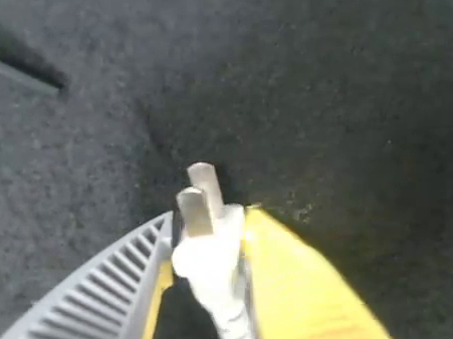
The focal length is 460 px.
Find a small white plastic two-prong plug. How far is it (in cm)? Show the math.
Position in the image: (213, 280)
Opposite edges: (173, 264), (242, 259)
Span in the image = √((242 - 173)² + (264 - 259)²) = 69 px
Actual span ≈ 1.7 cm
Distance = focal length × actual span / span in the image = 460 × 1.7 / 69 = 11.3 cm
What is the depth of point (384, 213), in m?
0.122
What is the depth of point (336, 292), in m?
0.098
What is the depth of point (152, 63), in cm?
11.0
